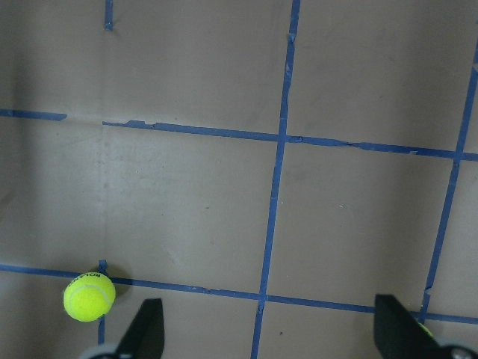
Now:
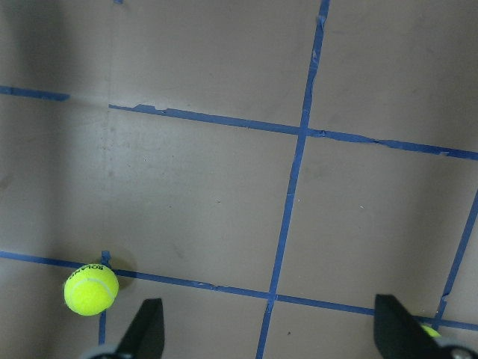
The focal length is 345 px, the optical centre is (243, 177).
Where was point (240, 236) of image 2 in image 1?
[229, 240]
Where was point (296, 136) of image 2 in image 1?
[275, 143]
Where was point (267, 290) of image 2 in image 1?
[258, 291]
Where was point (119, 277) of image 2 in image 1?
[115, 284]
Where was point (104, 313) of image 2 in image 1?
[103, 320]
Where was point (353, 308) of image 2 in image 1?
[341, 305]
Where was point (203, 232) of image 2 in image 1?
[194, 238]
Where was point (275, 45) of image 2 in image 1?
[252, 61]
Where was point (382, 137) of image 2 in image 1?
[355, 140]
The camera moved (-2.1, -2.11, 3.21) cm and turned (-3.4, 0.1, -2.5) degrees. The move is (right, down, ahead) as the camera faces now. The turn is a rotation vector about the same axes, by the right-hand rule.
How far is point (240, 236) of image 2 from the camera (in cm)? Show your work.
Same point in image 1: (229, 240)
Lens distortion: small
Corrected for the turn = (229, 240) rotated by (3.4, -0.1, 2.5) degrees = (226, 218)
Disparity in y = 218 − 236 = -18 px
Pixels from centre = 218 − 177 = 41 px
Depth = (focal length × move down − pixels from centre × move ahead) ÷ disparity = (345 × (-2.11) − 41 × 3.21) ÷ (-18) = (-727.95 − 131.61) ÷ (-18) = -859.56 ÷ (-18) = 47.8 cm
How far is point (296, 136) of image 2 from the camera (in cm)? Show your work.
Same point in image 1: (275, 143)
Lens distortion: small
Corrected for the turn = (275, 143) rotated by (3.4, -0.1, 2.5) degrees = (277, 124)
Disparity in x = 277 − 296 = -19 px
Pixels from centre = 277 − 243 = 34 px
Depth = (focal length × move right − pixels from centre × move ahead) ÷ disparity = (345 × (-2.1) − 34 × 3.21) ÷ (-19) = (-724.5 − 109.14) ÷ (-19) = -833.64 ÷ (-19) = 43.9 cm
